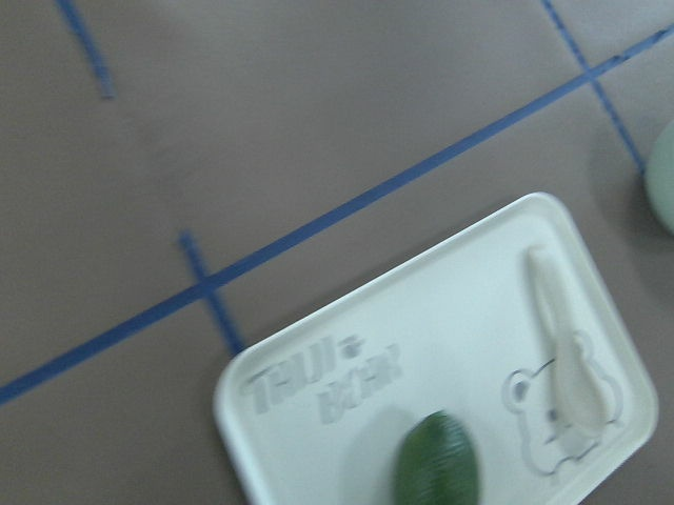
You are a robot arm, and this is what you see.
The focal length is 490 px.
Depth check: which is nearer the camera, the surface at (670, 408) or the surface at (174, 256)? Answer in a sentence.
I'd say the surface at (174, 256).

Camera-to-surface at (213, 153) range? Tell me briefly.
Roughly 344mm from the viewpoint.

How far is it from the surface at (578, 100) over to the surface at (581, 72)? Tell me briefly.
Just about 32mm.

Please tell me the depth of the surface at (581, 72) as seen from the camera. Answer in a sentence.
I'd say 467mm.

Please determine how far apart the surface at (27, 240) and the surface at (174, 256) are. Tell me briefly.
Somewhere around 85mm.

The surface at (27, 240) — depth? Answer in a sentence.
That's 297mm.

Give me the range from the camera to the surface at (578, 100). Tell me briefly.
458mm or so.

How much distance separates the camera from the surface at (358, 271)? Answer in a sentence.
It's about 359mm away.

